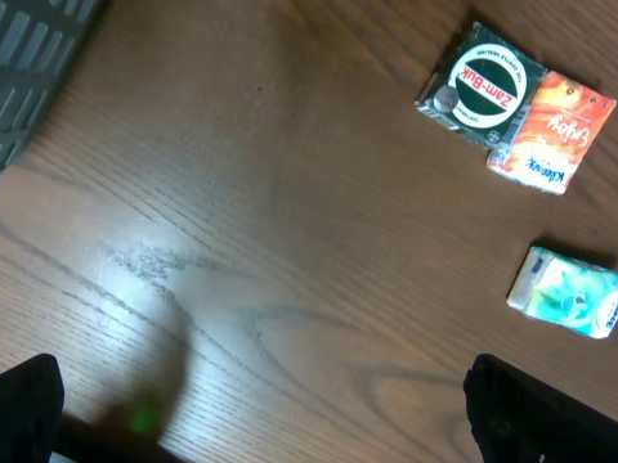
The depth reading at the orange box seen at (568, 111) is 28.7 centimeters.
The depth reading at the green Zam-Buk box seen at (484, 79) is 28.7 centimeters.
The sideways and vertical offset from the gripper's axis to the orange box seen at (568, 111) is 21.4 centimeters to the right and 2.2 centimeters up.
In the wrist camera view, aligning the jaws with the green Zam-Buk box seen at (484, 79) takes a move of 15.5 centimeters to the right and 4.1 centimeters up.
